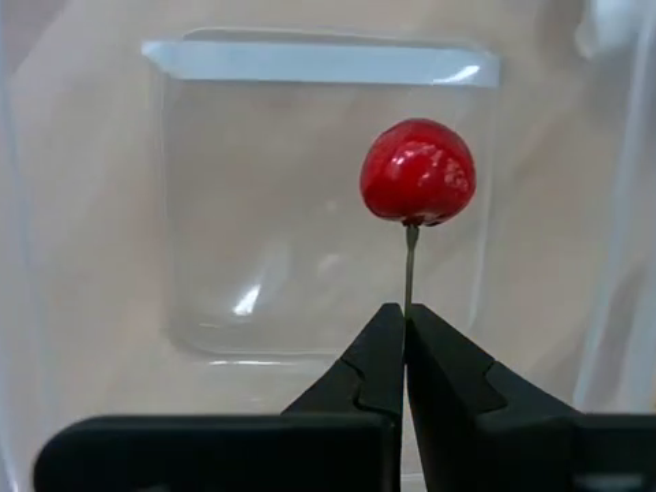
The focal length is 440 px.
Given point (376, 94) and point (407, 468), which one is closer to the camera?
point (376, 94)

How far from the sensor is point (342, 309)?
182mm

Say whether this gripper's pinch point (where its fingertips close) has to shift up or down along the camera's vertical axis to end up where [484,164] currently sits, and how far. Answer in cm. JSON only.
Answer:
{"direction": "up", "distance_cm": 5.2}

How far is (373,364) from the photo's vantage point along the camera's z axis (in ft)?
0.238

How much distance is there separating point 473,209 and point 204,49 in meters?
0.114

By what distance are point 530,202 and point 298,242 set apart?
0.308 feet

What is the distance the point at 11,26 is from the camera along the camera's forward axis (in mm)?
157

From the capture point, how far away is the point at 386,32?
0.155 metres

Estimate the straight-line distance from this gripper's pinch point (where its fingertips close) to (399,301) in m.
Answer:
0.074

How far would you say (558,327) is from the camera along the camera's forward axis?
0.603ft

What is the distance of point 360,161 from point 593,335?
129mm

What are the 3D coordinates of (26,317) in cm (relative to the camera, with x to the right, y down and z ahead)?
(-11.6, 2.8, 18.2)

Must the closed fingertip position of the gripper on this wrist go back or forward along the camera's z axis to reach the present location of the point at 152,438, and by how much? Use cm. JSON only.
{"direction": "back", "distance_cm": 7.2}

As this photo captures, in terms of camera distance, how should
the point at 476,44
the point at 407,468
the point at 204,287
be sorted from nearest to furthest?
1. the point at 476,44
2. the point at 204,287
3. the point at 407,468

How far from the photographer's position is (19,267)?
177 millimetres

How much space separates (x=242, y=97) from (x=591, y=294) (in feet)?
0.532

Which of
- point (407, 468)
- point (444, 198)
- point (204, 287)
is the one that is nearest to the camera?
point (444, 198)

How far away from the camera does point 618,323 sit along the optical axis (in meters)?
0.183

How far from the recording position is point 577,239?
0.174 m

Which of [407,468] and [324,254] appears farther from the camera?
[407,468]

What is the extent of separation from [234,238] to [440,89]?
0.095m

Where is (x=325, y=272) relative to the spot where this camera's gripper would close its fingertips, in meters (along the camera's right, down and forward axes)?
(-0.021, -0.009, 0.070)

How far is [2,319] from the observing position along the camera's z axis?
0.182 m

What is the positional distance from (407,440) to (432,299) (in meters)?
0.069

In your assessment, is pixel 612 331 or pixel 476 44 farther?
pixel 612 331

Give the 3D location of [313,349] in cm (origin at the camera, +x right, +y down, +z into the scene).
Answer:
(-0.6, 4.3, 18.6)

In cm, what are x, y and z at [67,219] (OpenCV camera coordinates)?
(-9.5, -1.0, 17.1)
